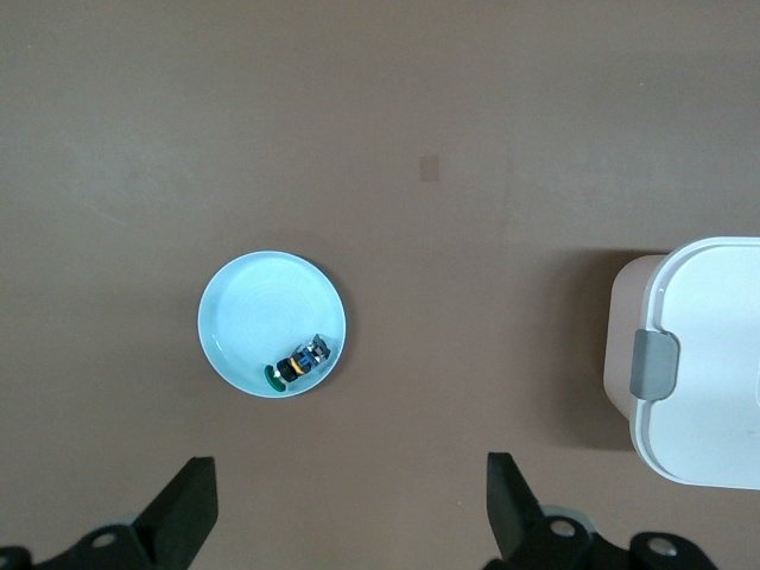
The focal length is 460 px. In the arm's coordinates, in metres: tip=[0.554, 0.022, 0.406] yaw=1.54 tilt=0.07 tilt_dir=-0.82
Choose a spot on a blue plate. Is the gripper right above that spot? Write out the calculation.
Blue plate: at (267, 302)
Going straight down, the gripper lands at: (391, 295)
Gap right in the picture ≈ -0.156 m
Gap up in the picture ≈ -0.006 m
Picture right, in the arm's axes = (cos(yaw), sin(yaw)) = (cos(1.54), sin(1.54)) = (0.031, 1.000)
Picture up, in the arm's axes = (-sin(yaw), cos(yaw)) = (-1.000, 0.031)
Move = gap right × picture right + gap up × picture up = -0.156 × (0.031, 1.000) + (-0.006) × (-1.000, 0.031) = (0.001, -0.156) m
Target = tip + move = (0.554, 0.022) + (0.001, -0.156) = (0.555, -0.134) m
Length of the move = √(0.001² + (-0.156)²) = 0.156 m
Lined up (within 0.02 m)? 0.156 ≥ 0.02, so no
